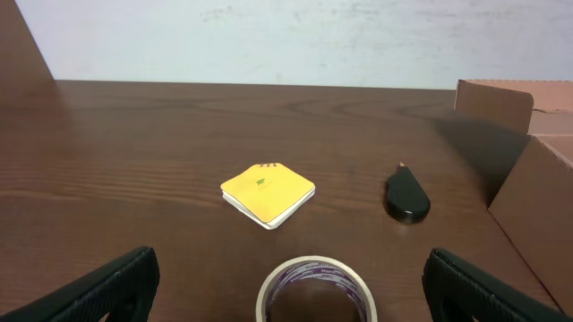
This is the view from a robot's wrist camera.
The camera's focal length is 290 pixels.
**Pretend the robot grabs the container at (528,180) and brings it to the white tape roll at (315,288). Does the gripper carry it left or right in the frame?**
Left

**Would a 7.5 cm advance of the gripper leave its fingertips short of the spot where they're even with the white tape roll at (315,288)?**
Yes

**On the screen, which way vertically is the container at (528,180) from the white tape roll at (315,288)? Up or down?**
Up

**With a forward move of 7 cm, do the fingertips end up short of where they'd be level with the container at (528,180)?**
Yes

